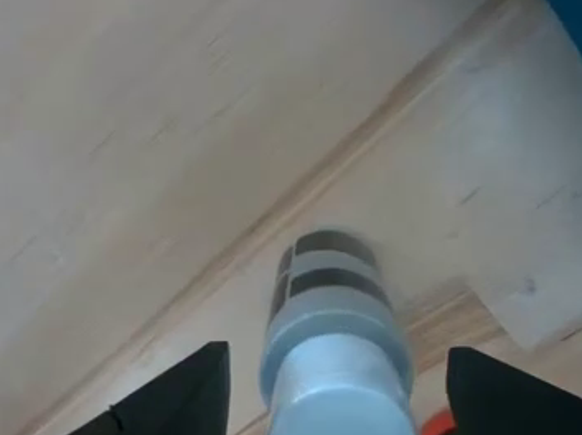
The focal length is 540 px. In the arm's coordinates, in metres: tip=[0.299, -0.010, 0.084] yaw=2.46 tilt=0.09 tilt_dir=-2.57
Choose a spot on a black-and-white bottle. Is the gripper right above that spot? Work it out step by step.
Black-and-white bottle: pixel (333, 368)
Where the gripper would land: (340, 366)
Gap right in the picture ≈ -0.003 m
Gap up in the picture ≈ 0.007 m
Picture right, in the arm's axes = (cos(yaw), sin(yaw)) = (cos(2.46), sin(2.46)) = (-0.777, 0.630)
Picture up, in the arm's axes = (-sin(yaw), cos(yaw)) = (-0.630, -0.777)
Move = gap right × picture right + gap up × picture up = -0.003 × (-0.777, 0.630) + 0.007 × (-0.630, -0.777) = (-0.002, -0.007) m
Target = tip + move = (0.299, -0.010) + (-0.002, -0.007) = (0.297, -0.017) m
Length of the move = √((-0.002)² + (-0.007)²) = 0.007 m
Lined up (within 0.02 m)? 0.007 < 0.02, so yes
